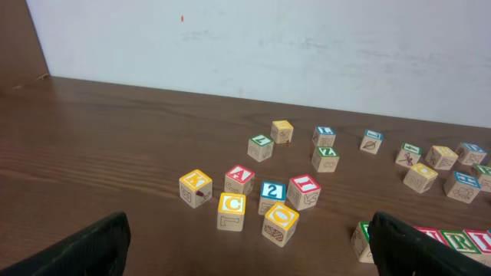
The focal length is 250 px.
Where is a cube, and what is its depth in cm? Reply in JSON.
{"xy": [195, 182], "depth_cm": 30.4}
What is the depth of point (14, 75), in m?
0.56
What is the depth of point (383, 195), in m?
0.36
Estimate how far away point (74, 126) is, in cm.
43.9
